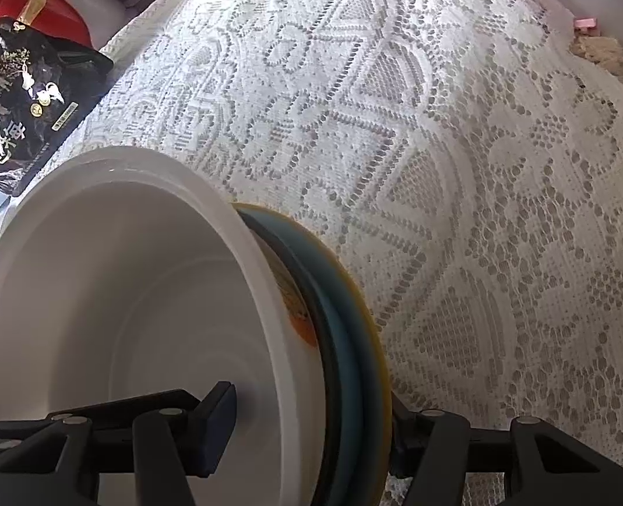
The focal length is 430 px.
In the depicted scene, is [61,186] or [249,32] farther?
[249,32]

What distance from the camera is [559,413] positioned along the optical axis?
135 mm

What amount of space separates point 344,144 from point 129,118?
244 mm

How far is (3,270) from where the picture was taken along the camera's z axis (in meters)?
0.12

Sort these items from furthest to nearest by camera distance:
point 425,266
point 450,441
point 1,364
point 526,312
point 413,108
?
point 413,108, point 425,266, point 526,312, point 1,364, point 450,441

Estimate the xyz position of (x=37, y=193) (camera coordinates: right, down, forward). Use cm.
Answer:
(-9.1, -2.2, 12.4)

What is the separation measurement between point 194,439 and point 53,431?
0.106ft

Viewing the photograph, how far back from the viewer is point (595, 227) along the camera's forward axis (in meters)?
0.15

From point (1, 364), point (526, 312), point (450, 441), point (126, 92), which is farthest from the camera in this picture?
point (126, 92)

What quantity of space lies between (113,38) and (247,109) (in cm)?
34.1

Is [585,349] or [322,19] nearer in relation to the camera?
[585,349]

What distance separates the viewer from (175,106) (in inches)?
12.95

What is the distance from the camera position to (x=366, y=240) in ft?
0.67

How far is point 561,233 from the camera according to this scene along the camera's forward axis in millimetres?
155

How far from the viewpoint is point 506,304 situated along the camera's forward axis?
0.525 feet

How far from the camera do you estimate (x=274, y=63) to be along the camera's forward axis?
0.916 ft

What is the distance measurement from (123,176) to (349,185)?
0.12 m

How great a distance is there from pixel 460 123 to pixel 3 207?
7.704ft

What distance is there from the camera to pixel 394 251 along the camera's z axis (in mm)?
193

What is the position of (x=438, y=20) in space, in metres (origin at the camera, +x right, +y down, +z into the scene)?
(0.072, -0.133, 0.214)

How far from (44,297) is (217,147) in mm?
174

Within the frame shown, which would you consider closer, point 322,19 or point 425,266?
point 425,266

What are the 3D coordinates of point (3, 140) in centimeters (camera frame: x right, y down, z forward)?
(-36.8, -14.6, 41.7)
